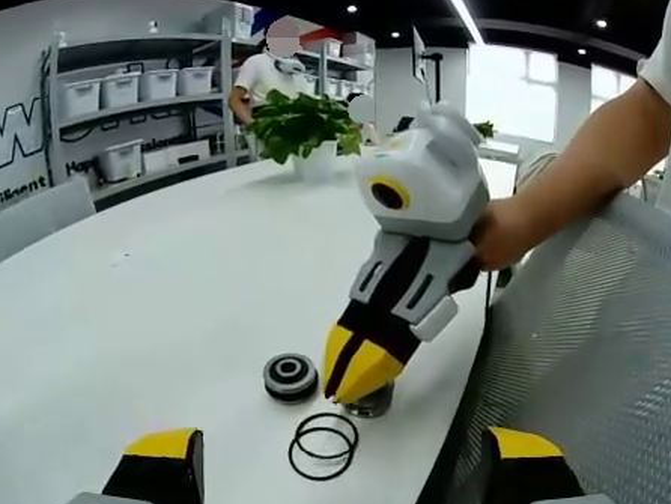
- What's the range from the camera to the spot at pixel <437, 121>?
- 17.1 cm.
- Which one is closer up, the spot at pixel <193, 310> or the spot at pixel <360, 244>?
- The spot at pixel <193, 310>.
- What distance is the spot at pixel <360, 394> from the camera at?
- 19.1 cm.
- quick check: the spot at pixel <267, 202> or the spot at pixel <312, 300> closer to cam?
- The spot at pixel <312, 300>.
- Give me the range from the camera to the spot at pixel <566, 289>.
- 22.4 cm.
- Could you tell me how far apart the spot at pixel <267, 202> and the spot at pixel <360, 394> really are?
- 66.8 cm.
